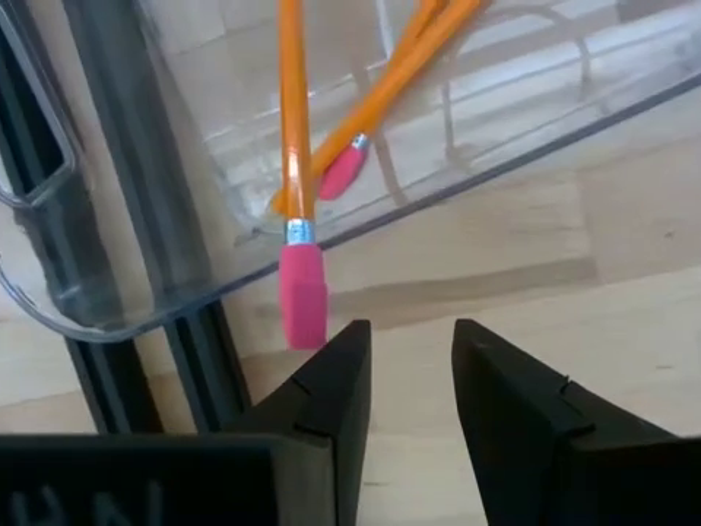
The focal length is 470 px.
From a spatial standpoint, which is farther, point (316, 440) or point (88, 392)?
point (88, 392)

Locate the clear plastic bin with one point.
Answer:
[73,278]

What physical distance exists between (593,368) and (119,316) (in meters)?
0.223

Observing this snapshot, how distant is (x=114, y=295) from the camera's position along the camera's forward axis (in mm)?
240

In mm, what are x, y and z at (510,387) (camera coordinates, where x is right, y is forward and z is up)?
(24, 71, -19)

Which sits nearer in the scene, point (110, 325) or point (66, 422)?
point (110, 325)

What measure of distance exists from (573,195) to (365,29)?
107 mm

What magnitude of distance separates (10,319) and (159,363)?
95 millimetres

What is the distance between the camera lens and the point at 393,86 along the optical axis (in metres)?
0.190

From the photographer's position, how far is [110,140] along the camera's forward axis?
20.9 centimetres

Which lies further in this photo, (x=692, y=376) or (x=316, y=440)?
(x=692, y=376)

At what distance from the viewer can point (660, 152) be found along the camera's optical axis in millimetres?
174

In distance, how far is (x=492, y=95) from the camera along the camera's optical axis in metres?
0.186

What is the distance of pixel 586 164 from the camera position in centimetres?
18.1

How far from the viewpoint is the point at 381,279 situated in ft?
0.685

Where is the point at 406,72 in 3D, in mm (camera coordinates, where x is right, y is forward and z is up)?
(23, 188, 76)

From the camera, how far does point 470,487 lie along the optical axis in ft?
0.701

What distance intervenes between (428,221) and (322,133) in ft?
0.195
